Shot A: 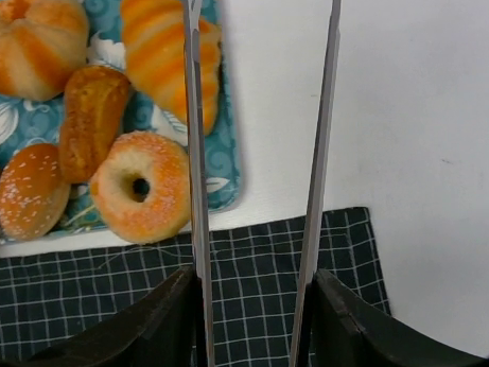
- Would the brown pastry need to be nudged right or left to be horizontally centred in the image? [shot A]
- Right.
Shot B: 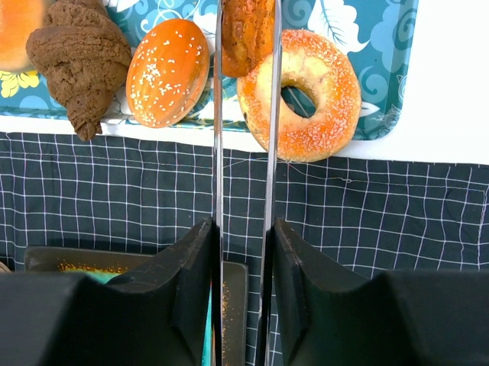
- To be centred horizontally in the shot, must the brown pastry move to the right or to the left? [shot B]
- Right.
